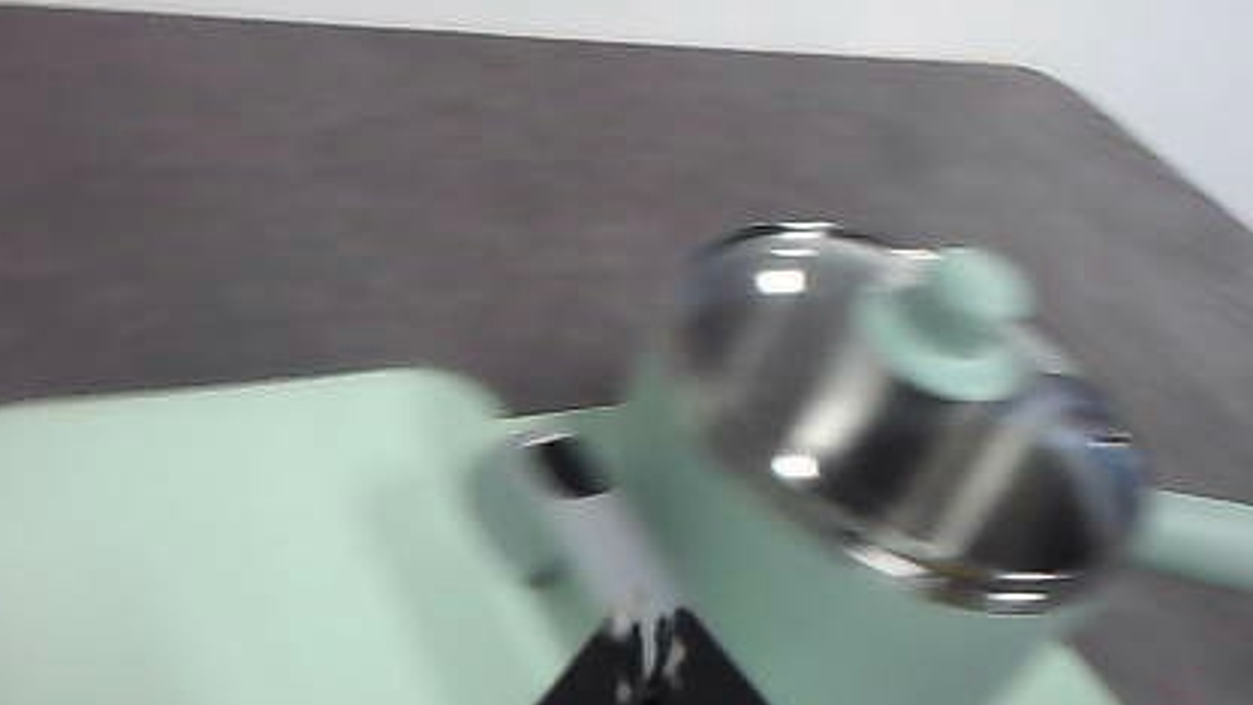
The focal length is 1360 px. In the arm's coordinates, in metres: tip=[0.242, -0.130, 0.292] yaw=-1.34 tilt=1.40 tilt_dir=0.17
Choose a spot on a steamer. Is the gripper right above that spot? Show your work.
Steamer: pixel (868, 570)
Spot straight below the gripper: below the picture
Gap right in the picture ≈ 0.095 m
Gap up in the picture ≈ 0.177 m
Picture right, in the arm's axes = (cos(yaw), sin(yaw)) = (cos(-1.34), sin(-1.34)) = (0.229, -0.973)
Picture up, in the arm's axes = (-sin(yaw), cos(yaw)) = (0.973, 0.229)
Move = gap right · picture right + gap up · picture up = 0.095 · (0.229, -0.973) + 0.177 · (0.973, 0.229) = (0.194, -0.052) m
Target = tip + move = (0.242, -0.130) + (0.194, -0.052) = (0.436, -0.182) m
Distance to move = √(0.194² + (-0.052)²) = 0.201 m
Lined up (within 0.02 m)? 0.201 ≥ 0.02, so no
